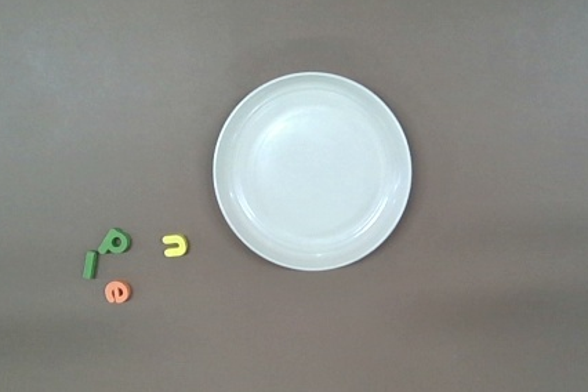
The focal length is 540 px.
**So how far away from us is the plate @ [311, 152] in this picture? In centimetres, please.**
around 55.1 centimetres

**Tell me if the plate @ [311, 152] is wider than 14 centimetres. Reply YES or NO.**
YES

